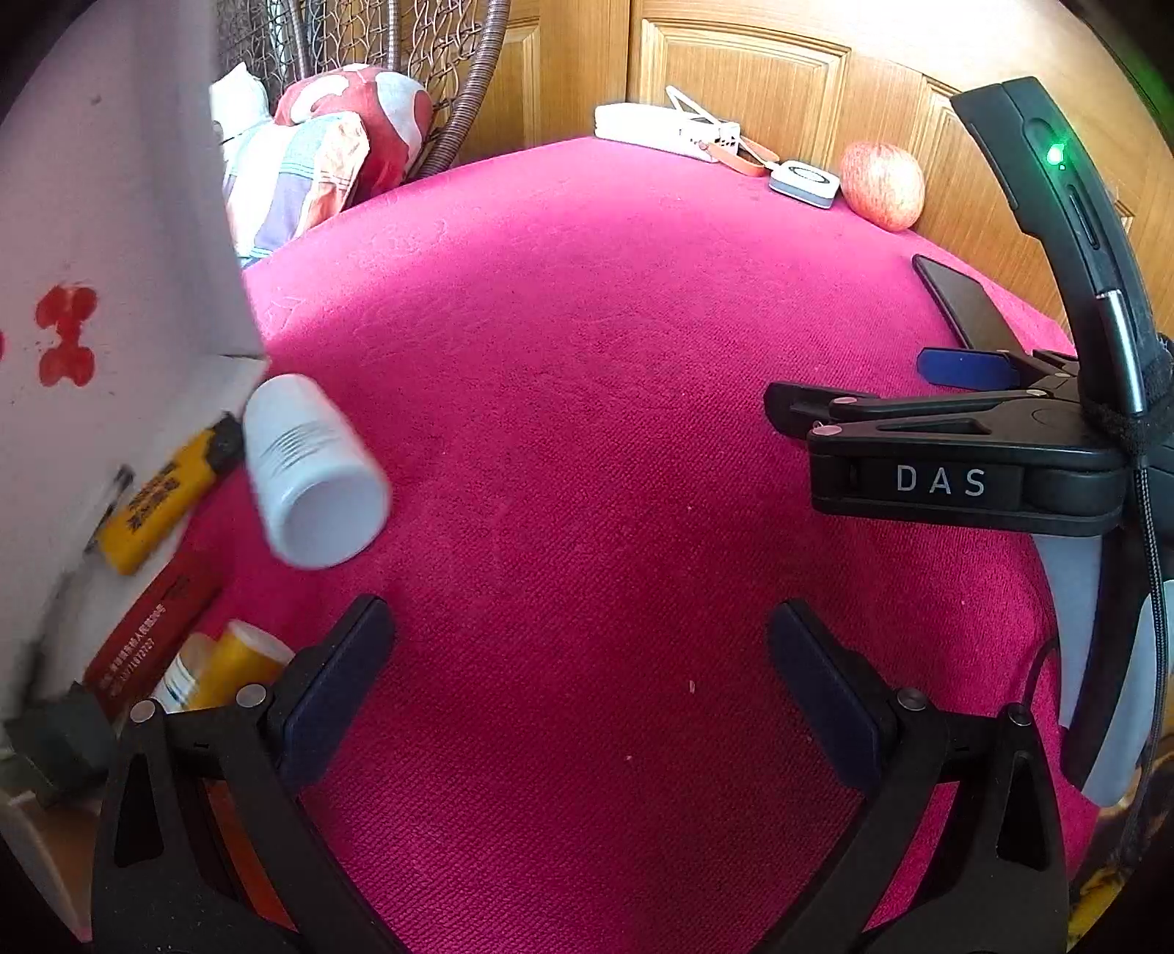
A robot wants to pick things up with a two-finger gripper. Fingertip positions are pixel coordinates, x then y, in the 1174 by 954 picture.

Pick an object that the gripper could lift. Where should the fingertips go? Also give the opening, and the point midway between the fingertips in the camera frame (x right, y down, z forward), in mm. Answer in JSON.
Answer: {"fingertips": [[239, 512], [382, 418]], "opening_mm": 57, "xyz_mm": [-85, -4, 122]}

